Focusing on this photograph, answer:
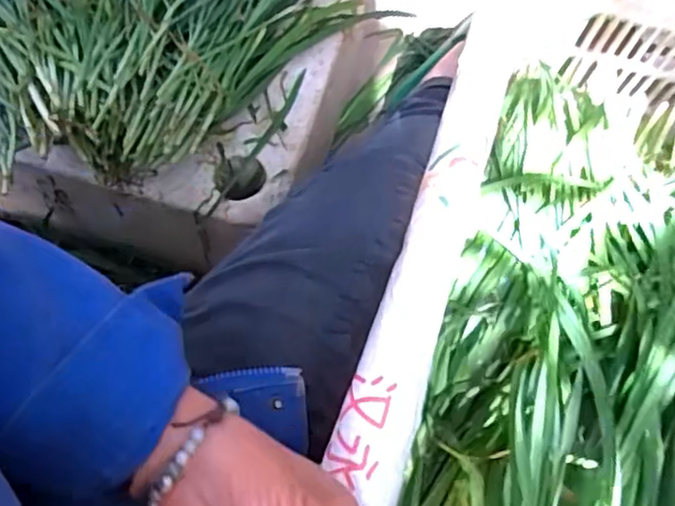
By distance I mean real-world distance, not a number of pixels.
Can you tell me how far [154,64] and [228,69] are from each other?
0.07 metres

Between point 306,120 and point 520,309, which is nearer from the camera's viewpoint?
point 520,309

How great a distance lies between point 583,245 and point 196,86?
34.9cm

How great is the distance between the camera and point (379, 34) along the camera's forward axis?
902mm

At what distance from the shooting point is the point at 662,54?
570 mm

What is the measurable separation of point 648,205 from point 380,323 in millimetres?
274

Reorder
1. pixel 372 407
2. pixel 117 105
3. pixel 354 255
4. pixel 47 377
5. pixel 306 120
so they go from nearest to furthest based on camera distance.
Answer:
pixel 47 377 → pixel 372 407 → pixel 354 255 → pixel 117 105 → pixel 306 120

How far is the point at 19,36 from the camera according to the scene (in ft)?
1.89

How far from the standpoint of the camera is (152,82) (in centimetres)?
57.7

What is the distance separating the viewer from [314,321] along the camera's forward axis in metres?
0.42

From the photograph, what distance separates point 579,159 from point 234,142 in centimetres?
31.1

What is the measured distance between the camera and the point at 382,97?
87.8cm

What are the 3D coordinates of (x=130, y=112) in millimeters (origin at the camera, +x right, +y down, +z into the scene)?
(-182, -122, 566)

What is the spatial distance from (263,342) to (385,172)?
5.91 inches

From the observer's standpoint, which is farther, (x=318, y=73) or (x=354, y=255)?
(x=318, y=73)

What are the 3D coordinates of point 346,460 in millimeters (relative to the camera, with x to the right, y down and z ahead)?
(4, 115, 365)

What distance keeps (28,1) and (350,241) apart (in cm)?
39.8

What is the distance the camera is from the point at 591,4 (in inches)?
21.21

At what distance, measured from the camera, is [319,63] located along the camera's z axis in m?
0.69

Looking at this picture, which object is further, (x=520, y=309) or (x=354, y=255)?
(x=520, y=309)

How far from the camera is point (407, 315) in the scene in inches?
15.89

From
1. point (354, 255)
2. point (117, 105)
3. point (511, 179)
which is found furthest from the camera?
point (117, 105)

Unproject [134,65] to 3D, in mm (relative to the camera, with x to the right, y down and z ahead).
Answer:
(-173, -158, 549)
